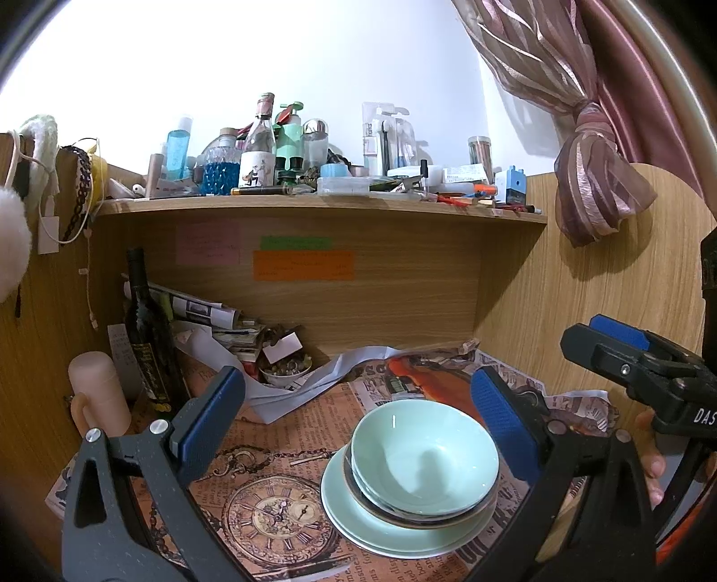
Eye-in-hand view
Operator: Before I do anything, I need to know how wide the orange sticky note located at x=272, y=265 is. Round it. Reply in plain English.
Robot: The breadth of the orange sticky note located at x=272, y=265 is about 0.06 m.
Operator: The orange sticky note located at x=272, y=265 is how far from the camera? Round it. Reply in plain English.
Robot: The camera depth at the orange sticky note located at x=272, y=265 is 0.54 m.
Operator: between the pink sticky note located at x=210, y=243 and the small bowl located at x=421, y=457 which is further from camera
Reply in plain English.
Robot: Of the pink sticky note located at x=210, y=243 and the small bowl located at x=421, y=457, the camera is farther from the pink sticky note.
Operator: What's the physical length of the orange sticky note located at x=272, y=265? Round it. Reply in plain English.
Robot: The object referred to as the orange sticky note located at x=272, y=265 is roughly 0.21 m long.
